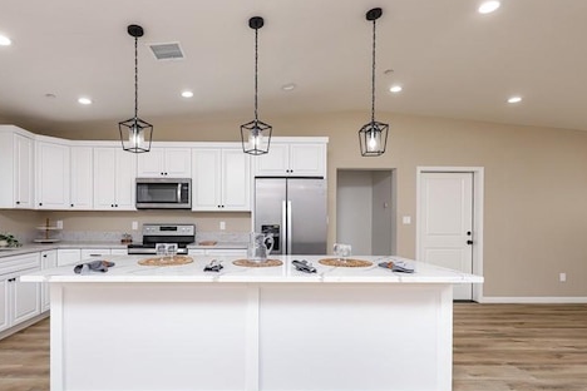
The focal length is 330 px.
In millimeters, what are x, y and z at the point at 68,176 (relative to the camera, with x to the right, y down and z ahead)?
(-3049, -261, 4105)

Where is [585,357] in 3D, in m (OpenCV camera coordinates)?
(2.62, 1.50, 3.28)

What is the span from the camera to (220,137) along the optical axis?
4.79 metres

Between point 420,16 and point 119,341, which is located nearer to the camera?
point 119,341

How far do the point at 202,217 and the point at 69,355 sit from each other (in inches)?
112

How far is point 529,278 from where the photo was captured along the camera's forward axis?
17.2 ft

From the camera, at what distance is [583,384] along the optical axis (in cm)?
275

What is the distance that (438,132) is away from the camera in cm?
522

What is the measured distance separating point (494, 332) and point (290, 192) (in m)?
2.78

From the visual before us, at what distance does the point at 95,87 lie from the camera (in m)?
3.35

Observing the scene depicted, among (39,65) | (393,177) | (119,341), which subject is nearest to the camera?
(119,341)

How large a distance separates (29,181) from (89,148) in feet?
2.73

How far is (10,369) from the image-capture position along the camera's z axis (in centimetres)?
236

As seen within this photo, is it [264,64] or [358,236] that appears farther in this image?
[358,236]

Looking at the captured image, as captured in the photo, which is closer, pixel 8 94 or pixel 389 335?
pixel 389 335

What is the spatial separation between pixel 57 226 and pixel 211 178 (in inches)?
95.1

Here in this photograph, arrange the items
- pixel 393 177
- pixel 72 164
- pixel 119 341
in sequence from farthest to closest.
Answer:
pixel 393 177 > pixel 72 164 > pixel 119 341

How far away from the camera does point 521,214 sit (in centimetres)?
532

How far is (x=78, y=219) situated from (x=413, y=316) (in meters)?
4.53

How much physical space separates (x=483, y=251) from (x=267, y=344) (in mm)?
4203

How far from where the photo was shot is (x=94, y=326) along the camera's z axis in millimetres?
1991

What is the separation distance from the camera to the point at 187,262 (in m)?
2.32

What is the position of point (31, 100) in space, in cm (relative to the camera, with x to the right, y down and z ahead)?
(-303, -110, 352)
